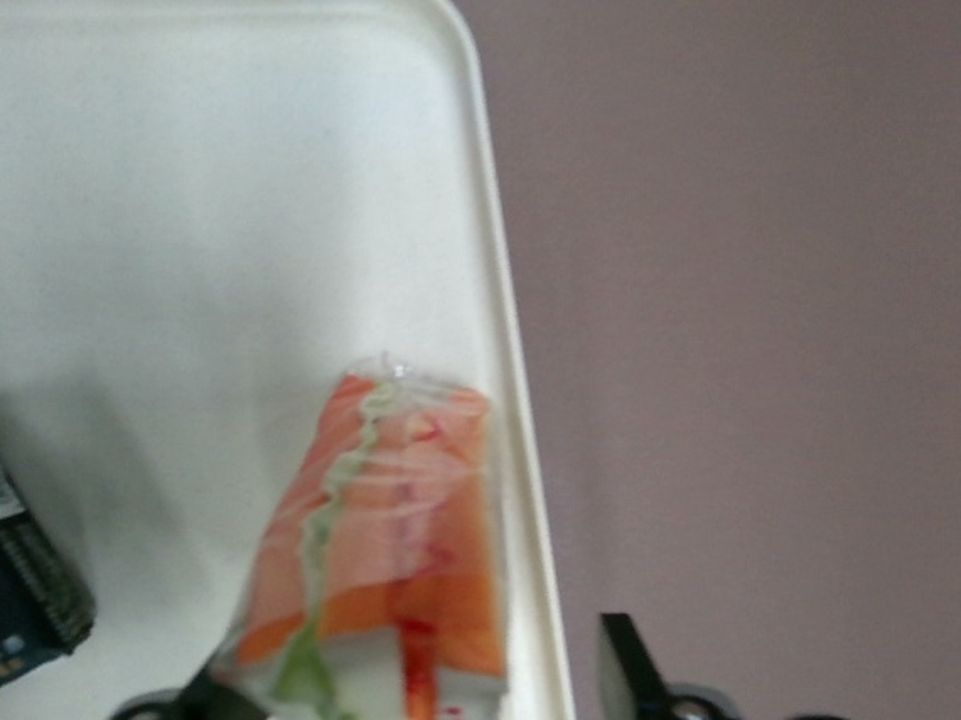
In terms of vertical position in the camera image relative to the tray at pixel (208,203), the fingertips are further down.
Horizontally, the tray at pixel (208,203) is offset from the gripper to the left.
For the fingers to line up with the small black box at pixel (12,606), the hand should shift 107 millimeters left.
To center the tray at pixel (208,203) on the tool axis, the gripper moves 75 millimeters left and 109 millimeters up.
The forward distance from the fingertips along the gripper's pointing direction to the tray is 59 millimeters.
